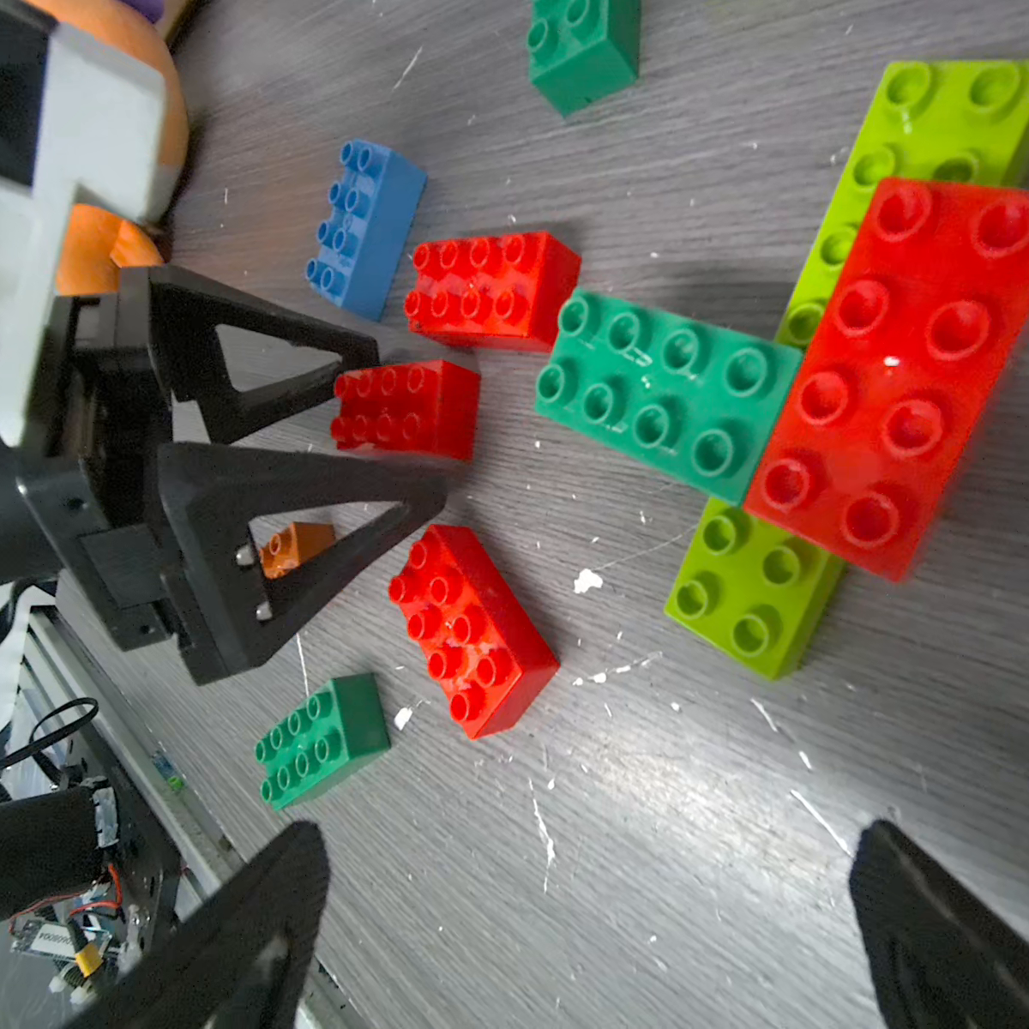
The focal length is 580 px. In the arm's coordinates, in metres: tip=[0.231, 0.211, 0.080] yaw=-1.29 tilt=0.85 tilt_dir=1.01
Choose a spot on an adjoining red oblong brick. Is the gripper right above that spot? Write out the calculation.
Adjoining red oblong brick: at (952, 259)
Where the gripper would land: (765, 759)
Gap right in the image ≈ 0.052 m
Gap up in the image ≈ 0.093 m
Image right, in the arm's axes = (cos(yaw), sin(yaw)) = (cos(-1.29), sin(-1.29)) = (0.277, -0.961)
Image up, in the arm's axes = (-sin(yaw), cos(yaw)) = (0.961, 0.277)
Move = gap right · image right + gap up · image up = 0.052 · (0.277, -0.961) + 0.093 · (0.961, 0.277) = (0.104, -0.024) m
Goal = tip + move = (0.231, 0.211) + (0.104, -0.024) = (0.335, 0.187) m
Distance to move = √(0.104² + (-0.024)²) = 0.107 m
Lined up (within 0.02 m)? 0.107 ≥ 0.02, so no
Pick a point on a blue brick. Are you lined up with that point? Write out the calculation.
Blue brick: at (375, 195)
Where the gripper would land: (765, 759)
Gap right in the image ≈ -0.151 m
Gap up in the image ≈ 0.197 m
Image right, in the arm's axes = (cos(yaw), sin(yaw)) = (cos(-1.29), sin(-1.29)) = (0.277, -0.961)
Image up, in the arm's axes = (-sin(yaw), cos(yaw)) = (0.961, 0.277)
Move = gap right · image right + gap up · image up = -0.151 · (0.277, -0.961) + 0.197 · (0.961, 0.277) = (0.147, 0.200) m
Goal = tip + move = (0.231, 0.211) + (0.147, 0.200) = (0.378, 0.411) m
Distance to move = √(0.147² + 0.200²) = 0.248 m
Lined up (within 0.02 m)? 0.248 ≥ 0.02, so no
